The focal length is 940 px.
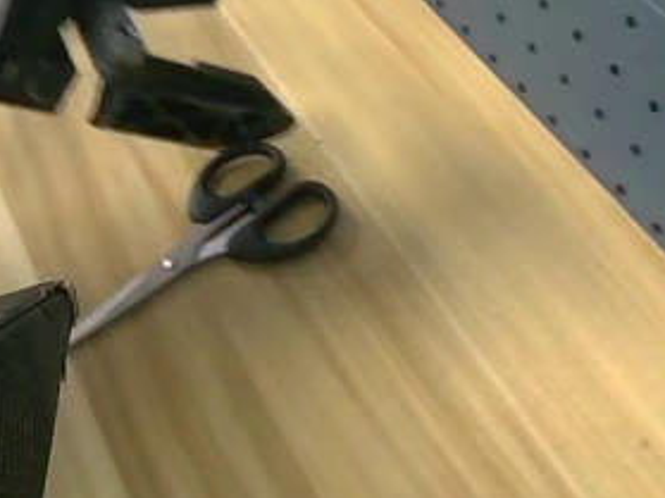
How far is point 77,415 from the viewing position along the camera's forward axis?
1.113 feet

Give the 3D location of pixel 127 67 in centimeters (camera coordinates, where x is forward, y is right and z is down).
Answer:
(28.0, -6.2, -5.4)

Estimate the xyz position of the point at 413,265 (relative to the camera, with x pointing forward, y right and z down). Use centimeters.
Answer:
(38.0, 3.2, 0.7)

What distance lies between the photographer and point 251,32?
18.32 inches

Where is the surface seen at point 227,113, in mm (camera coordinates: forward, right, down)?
(307, -35, -44)

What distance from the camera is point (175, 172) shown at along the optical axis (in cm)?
41.2

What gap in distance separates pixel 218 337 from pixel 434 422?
0.09 m

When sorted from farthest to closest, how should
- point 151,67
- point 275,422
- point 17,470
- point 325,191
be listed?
1. point 325,191
2. point 275,422
3. point 151,67
4. point 17,470

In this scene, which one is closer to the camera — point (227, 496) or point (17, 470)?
point (17, 470)

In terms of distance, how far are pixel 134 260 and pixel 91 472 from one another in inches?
3.66

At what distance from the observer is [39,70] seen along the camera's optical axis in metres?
0.29

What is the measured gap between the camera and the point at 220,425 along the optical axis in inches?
13.28

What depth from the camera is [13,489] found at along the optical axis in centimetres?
8.5

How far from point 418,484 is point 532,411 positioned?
51 millimetres

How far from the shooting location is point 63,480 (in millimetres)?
323

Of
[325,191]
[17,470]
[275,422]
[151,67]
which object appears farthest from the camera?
[325,191]

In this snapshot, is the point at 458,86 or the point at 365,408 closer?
the point at 365,408

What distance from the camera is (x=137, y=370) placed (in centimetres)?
35.1

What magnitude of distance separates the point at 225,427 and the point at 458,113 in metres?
0.18

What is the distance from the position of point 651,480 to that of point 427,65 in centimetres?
21.8

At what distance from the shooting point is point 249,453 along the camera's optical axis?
1.085ft

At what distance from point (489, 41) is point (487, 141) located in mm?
50
